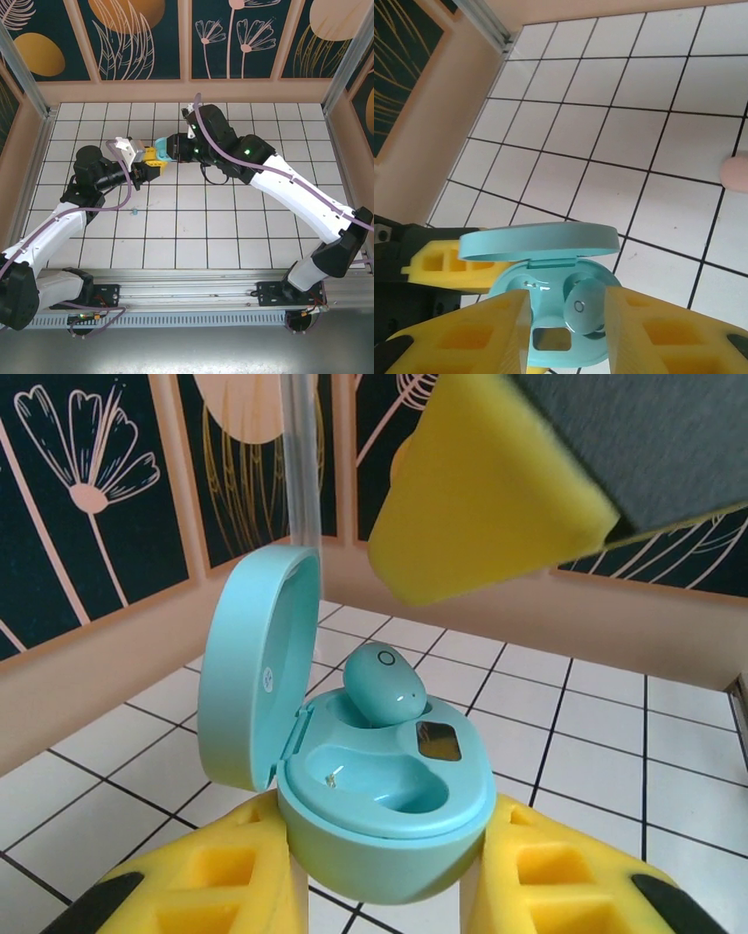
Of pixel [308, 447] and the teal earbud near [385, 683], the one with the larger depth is pixel [308, 447].
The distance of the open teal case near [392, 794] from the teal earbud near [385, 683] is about 23mm.
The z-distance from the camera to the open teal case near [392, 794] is 85mm.
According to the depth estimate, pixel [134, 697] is 600mm from the camera.
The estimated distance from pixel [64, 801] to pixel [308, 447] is 638mm.
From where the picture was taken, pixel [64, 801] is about 451mm away.
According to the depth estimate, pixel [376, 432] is 743mm from the camera.
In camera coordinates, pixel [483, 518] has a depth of 68mm.
